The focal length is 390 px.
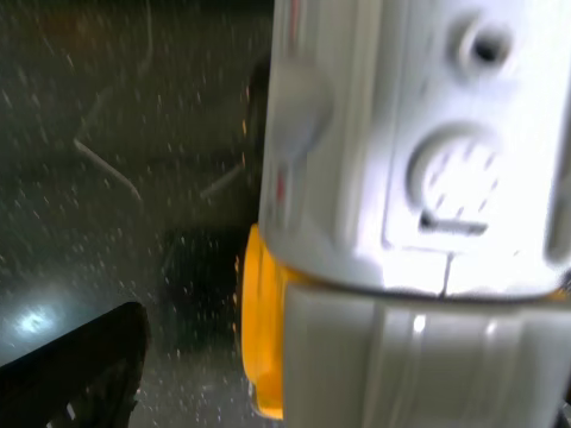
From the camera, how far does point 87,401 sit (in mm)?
76

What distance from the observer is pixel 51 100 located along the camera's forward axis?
0.365ft

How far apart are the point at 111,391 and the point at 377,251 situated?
2.77 inches

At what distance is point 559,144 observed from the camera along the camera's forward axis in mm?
44

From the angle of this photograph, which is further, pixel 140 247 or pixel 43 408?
pixel 140 247

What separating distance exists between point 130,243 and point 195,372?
0.045 metres

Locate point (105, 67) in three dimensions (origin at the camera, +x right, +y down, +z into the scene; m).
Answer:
(-0.051, -0.041, 0.110)

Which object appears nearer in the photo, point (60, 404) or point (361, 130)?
point (361, 130)

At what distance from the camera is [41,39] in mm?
109

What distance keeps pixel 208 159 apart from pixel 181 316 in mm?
48

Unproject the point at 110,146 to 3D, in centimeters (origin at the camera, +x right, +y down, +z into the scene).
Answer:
(-5.0, -1.9, 11.2)

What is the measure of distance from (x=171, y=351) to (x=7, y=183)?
69 millimetres

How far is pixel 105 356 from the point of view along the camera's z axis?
0.080 m

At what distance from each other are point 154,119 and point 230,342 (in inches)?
2.76

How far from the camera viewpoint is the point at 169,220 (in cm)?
11.5

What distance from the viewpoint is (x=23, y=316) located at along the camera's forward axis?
0.388 ft

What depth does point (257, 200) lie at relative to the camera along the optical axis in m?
0.114

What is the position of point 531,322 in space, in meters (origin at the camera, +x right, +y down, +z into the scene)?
(0.032, 0.014, 0.048)

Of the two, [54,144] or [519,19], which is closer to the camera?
[519,19]

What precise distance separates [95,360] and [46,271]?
0.176 ft

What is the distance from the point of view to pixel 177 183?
0.113m

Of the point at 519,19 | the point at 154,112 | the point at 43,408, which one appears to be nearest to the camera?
the point at 519,19

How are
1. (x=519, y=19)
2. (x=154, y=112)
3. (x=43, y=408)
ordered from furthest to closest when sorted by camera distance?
1. (x=154, y=112)
2. (x=43, y=408)
3. (x=519, y=19)
